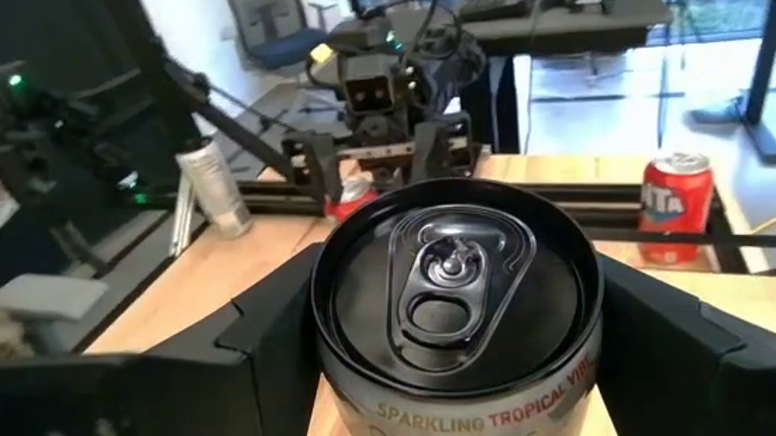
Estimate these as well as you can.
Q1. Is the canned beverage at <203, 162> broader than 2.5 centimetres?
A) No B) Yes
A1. B) Yes

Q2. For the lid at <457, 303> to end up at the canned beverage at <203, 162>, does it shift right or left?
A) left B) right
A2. A) left

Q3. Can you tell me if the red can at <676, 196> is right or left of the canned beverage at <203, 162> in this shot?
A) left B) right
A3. B) right

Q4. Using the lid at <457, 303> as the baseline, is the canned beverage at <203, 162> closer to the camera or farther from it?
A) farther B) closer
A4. A) farther

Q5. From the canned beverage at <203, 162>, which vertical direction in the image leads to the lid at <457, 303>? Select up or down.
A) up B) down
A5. B) down

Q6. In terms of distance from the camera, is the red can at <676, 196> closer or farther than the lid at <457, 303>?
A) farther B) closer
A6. A) farther

